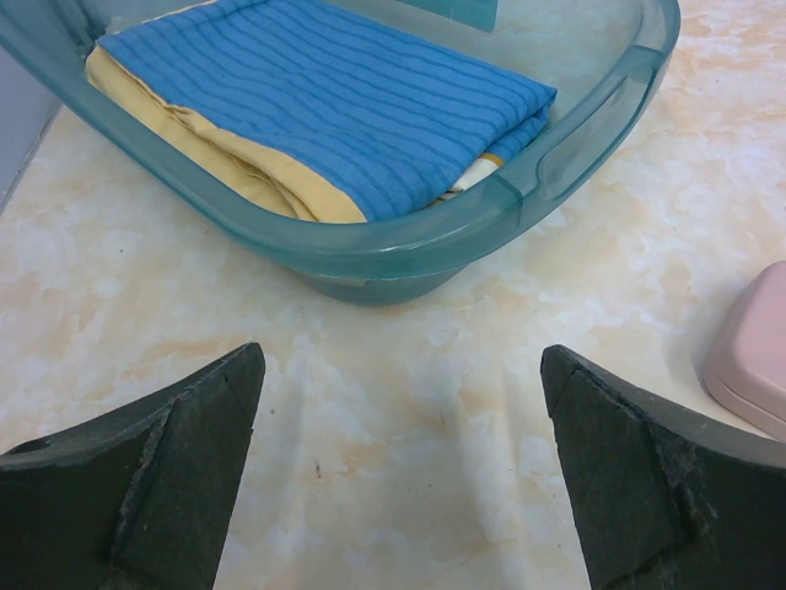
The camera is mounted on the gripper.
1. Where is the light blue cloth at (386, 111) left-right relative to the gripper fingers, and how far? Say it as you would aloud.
Ten millimetres left.
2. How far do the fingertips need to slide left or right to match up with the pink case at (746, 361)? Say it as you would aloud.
One hundred thirty-one millimetres right.
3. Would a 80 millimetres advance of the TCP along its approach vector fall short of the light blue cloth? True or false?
True.
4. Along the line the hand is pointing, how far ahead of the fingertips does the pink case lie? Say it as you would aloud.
Seventeen millimetres.
